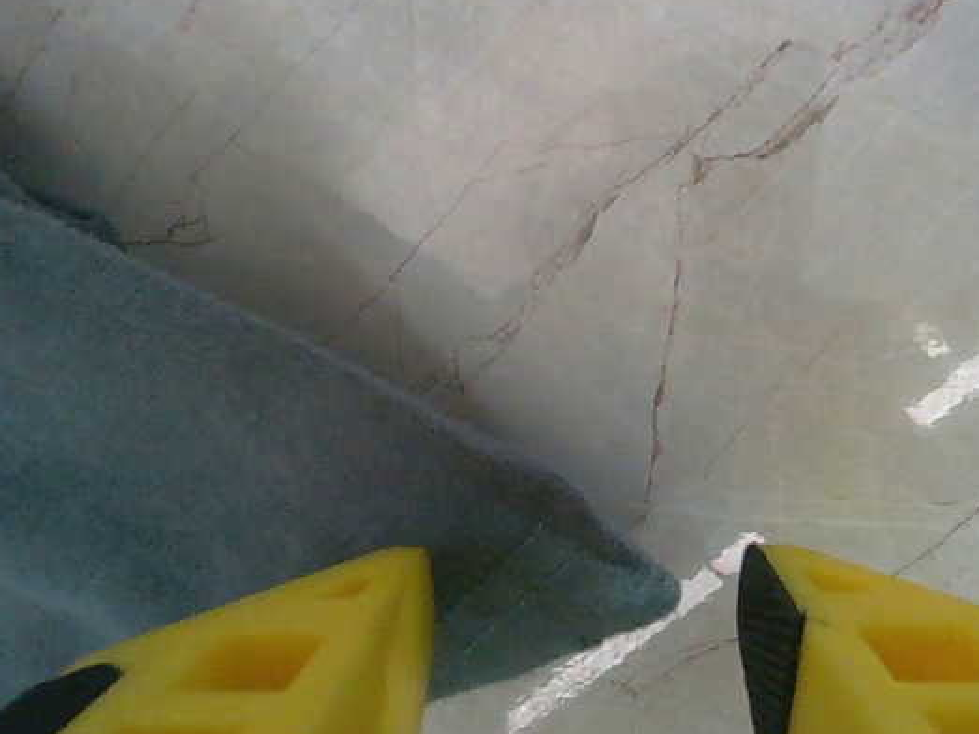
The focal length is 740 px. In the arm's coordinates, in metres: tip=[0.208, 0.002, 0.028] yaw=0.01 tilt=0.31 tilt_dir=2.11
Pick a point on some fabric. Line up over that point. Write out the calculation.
Fabric: pixel (549, 575)
Spot straight below the gripper: (597, 549)
Error right in the image ≈ -0.007 m
Error up in the image ≈ -0.004 m
Image right, in the arm's axes = (cos(yaw), sin(yaw)) = (cos(0.01), sin(0.01)) = (1.000, 0.010)
Image up, in the arm's axes = (-sin(yaw), cos(yaw)) = (-0.010, 1.000)
Move = error right × image right + error up × image up = -0.007 × (1.000, 0.010) + (-0.004) × (-0.010, 1.000) = (-0.007, -0.004) m
New position = tip + move = (0.208, 0.002) + (-0.007, -0.004) = (0.201, -0.002) m
Distance to move = √((-0.007)² + (-0.004)²) = 0.008 m
Lined up before the move (within 0.02 m)? 0.008 < 0.02, so yes
